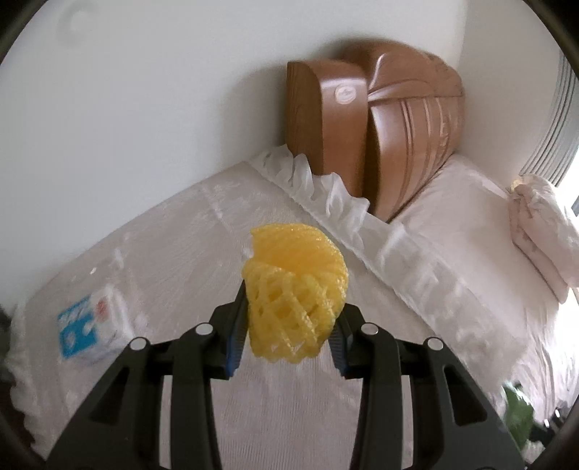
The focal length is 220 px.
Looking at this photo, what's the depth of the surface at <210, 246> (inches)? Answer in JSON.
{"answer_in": 11.0}
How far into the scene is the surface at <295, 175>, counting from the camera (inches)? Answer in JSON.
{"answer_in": 14.0}
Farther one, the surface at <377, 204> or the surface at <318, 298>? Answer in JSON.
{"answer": "surface at <377, 204>"}
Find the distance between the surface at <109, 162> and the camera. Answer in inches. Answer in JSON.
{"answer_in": 9.0}
